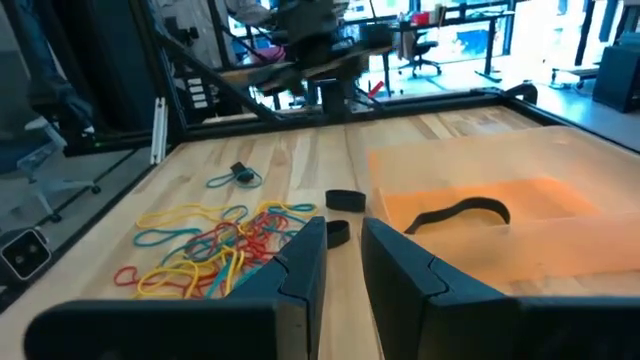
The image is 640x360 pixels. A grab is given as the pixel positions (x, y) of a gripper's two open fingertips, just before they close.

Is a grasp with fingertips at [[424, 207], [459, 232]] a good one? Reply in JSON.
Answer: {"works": true}

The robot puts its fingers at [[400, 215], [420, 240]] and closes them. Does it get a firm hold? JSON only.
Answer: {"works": false, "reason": "slips"}

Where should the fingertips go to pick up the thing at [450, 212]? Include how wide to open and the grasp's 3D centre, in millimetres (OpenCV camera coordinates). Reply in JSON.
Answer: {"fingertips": [[450, 199], [474, 227]], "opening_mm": 60, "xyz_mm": [162, 38, 368]}

